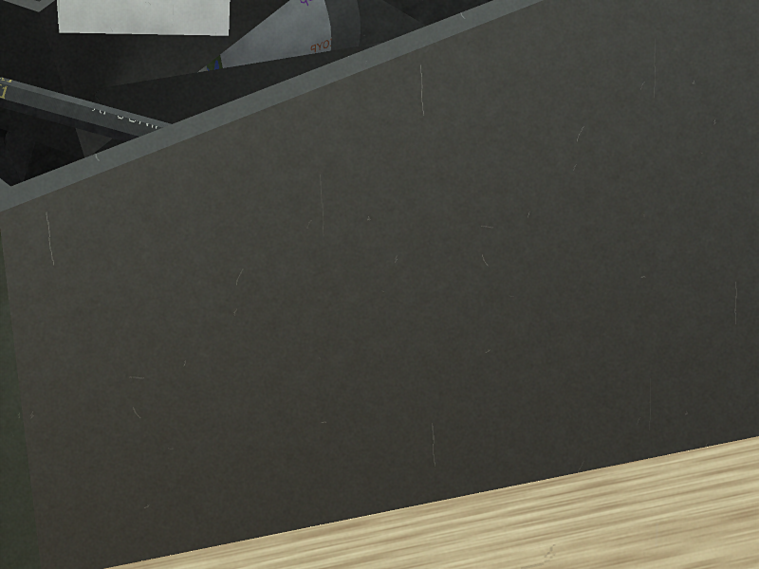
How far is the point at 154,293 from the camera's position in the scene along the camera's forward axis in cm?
85.0

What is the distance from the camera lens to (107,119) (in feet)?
3.266

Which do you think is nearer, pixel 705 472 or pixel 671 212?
pixel 705 472

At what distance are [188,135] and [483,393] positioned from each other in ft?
0.524

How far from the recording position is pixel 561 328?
3.149ft

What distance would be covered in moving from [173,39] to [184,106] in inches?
2.27

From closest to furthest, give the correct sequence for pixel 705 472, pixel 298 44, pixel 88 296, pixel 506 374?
1. pixel 705 472
2. pixel 88 296
3. pixel 506 374
4. pixel 298 44

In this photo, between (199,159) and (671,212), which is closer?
(199,159)

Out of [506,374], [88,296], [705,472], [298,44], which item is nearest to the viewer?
[705,472]

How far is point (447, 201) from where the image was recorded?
35.64 inches

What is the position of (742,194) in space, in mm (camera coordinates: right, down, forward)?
(115, -29, 986)

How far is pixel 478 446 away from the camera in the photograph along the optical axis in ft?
3.148

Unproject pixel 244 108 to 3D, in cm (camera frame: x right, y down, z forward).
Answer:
(-3.7, -4.8, 84.7)

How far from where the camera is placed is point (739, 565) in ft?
1.966

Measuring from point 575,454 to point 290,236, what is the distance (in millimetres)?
161

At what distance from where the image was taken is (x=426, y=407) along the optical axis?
0.937 metres

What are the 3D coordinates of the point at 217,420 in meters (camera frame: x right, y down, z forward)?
(-0.046, 0.039, 0.886)

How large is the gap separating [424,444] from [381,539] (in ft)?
1.174

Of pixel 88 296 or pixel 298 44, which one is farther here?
pixel 298 44

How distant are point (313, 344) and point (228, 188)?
0.221ft

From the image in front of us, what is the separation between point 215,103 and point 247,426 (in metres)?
0.222

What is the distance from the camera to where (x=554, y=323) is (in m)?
0.957

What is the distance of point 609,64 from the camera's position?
923 millimetres
